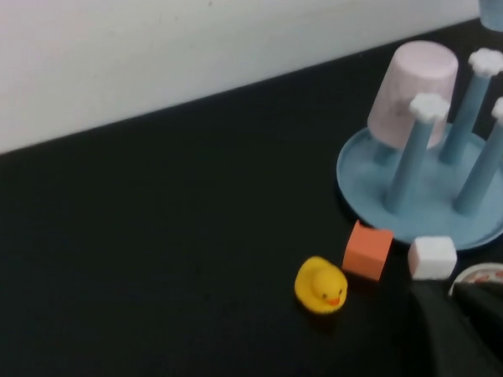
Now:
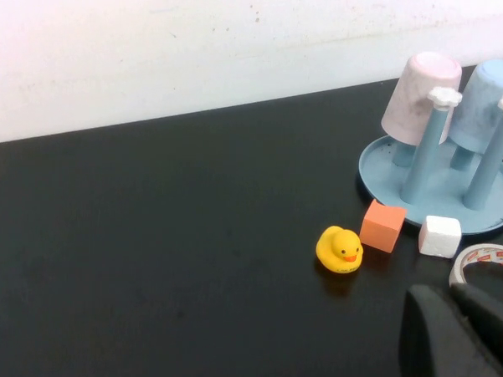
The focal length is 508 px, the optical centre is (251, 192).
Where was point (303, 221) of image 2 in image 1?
[278, 248]
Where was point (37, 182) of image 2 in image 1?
out of view
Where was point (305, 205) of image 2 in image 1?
[279, 226]
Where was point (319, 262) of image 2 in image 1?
[299, 302]
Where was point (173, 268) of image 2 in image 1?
[133, 329]
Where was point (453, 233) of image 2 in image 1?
[447, 258]
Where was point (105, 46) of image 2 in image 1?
[31, 54]
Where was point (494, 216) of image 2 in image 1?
[489, 220]
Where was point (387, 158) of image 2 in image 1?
[367, 156]
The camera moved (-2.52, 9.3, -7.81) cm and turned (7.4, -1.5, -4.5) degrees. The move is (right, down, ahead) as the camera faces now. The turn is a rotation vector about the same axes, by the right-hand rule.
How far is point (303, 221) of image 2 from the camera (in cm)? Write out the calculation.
Match in image 1: (278, 248)
Lens distortion: small
With the camera's turn undone = (278, 248) rotated by (-7.4, 1.5, 4.5) degrees = (285, 318)
Disparity in y = 318 - 221 = 97 px
Pixels from centre = 318 - 192 = 126 px
Depth = (focal length * move down - pixels from centre * move ahead) / disparity = (508 * 9.3 - 126 * (-7.81)) / 97 = (4724.4 - (-984.06)) / 97 = 5708.46 / 97 = 58.9 cm
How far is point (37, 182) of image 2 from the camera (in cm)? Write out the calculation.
Match in image 1: out of view, so can't triangulate
Estimated depth: about 60.3 cm
